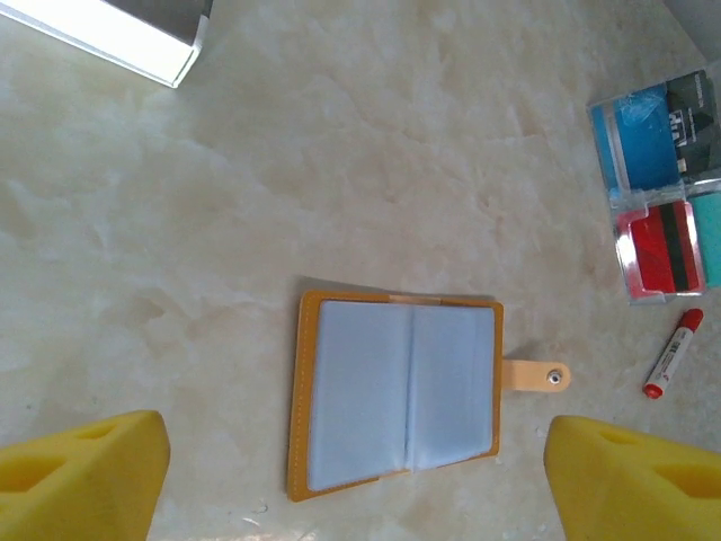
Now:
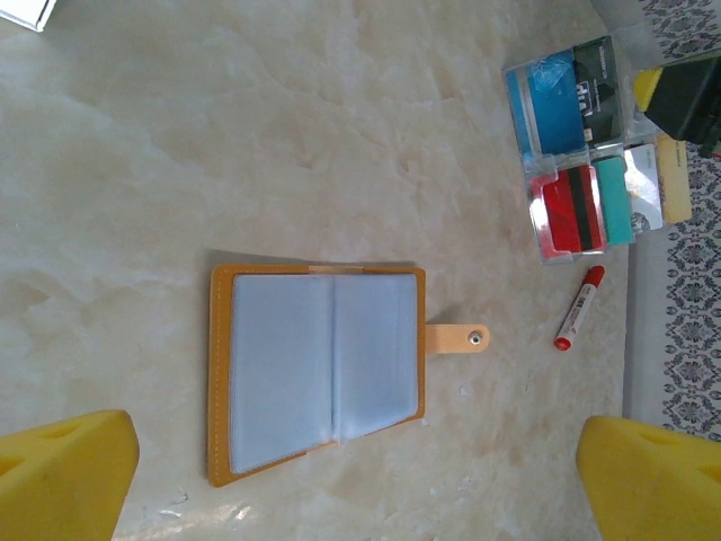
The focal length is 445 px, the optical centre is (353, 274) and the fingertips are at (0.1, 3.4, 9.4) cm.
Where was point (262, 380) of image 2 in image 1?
[341, 402]
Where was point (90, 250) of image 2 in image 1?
[200, 272]
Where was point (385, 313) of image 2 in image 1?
[462, 346]
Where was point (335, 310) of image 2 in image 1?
[412, 339]
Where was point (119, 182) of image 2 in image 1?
[227, 213]
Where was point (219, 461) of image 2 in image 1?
[297, 477]
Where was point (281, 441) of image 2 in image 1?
[355, 463]
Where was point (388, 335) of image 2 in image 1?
[463, 367]
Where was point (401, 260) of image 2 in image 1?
[479, 294]
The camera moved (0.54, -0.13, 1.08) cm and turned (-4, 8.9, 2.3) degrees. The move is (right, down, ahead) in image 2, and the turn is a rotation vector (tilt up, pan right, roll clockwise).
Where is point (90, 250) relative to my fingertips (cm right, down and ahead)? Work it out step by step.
Same point in image 1: (200, 272)
Lens distortion: small
With the camera's turn undone = (200, 272) rotated by (4, -8.9, -2.3) degrees = (117, 248)
Shift in x = 117 - 90 = 27 px
Pixels from centre = 117 - 353 = -236 px
Depth = (focal length * move right - pixels from centre * move ahead) / shift = (445 * 0.54 - (-236) * 1.08) / 27 = (240.3 - (-254.88)) / 27 = 495.18 / 27 = 18.3 cm
Right of the camera = (x - centre x) * depth / focal length = (90 - 353) * 18.3 / 445 = -10.8 cm
Down from the camera = (y - centre y) * depth / focal length = (250 - 274) * 18.3 / 445 = -1.0 cm
Offset = (right, down, depth) - fingertips = (-10.8, -1.0, 18.3) - (0.1, 3.4, 9.4) = (-10.9, -4.4, 8.9) cm
Would the fingertips close on that exact spot? no
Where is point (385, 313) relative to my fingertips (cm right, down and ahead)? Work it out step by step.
Same point in image 1: (462, 346)
Lens distortion: small
With the camera's turn undone = (462, 346) rotated by (4, -8.9, -2.3) degrees = (392, 310)
Shift in x = 392 - 385 = 7 px, too small to triangulate
Depth ~ 28.0 cm
Right of the camera = (x - centre x) * depth / focal length = (385 - 353) * 28.0 / 445 = 2.0 cm
Down from the camera = (y - centre y) * depth / focal length = (313 - 274) * 28.0 / 445 = 2.5 cm
Offset = (right, down, depth) - fingertips = (2.0, 2.5, 28.0) - (0.1, 3.4, 9.4) = (1.9, -0.9, 18.6) cm
Would the fingertips close on that exact spot? no
